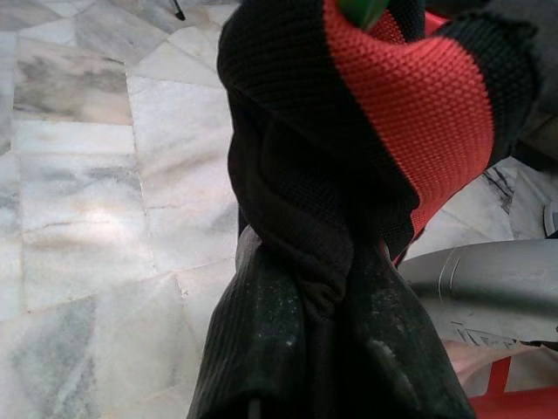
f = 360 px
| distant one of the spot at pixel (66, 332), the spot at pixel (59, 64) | spot at pixel (59, 64) |
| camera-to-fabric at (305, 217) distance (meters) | 0.06 |
